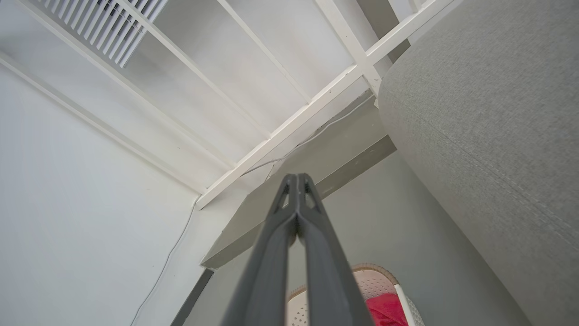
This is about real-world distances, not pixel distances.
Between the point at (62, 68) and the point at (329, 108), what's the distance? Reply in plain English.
It's about 99.0 centimetres.
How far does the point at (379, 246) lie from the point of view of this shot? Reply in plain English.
About 54.7 centimetres.
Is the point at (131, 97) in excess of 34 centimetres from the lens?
yes
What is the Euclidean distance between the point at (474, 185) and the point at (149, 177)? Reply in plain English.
Close to 98.1 centimetres.
